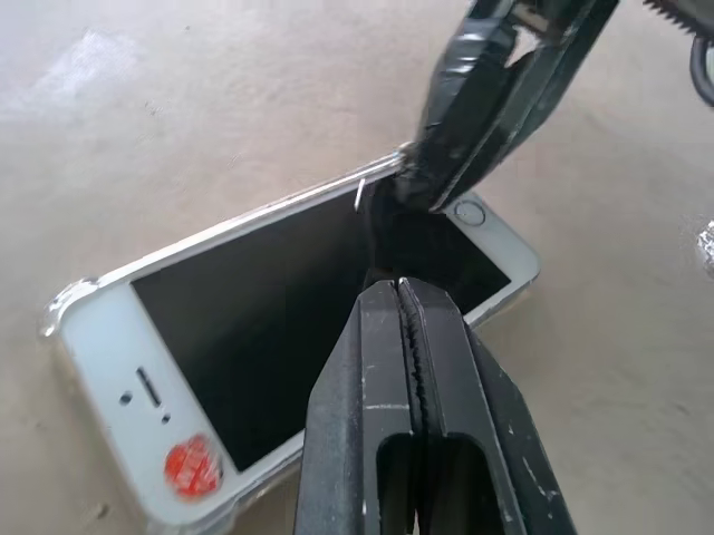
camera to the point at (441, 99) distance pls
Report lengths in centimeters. The distance from the camera to the point at (441, 99) is 11.8 cm.
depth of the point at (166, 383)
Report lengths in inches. The point at (166, 383) is at a depth of 3.9 in.
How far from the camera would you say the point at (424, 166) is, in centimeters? The estimated depth of the point at (424, 166) from the camera is 12.6 cm.
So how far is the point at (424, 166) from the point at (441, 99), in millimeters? A straight line from the point at (424, 166) to the point at (441, 99) would be 18 mm long.
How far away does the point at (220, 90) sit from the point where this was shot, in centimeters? The depth of the point at (220, 90) is 16.9 cm.
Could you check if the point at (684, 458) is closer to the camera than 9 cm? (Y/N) N
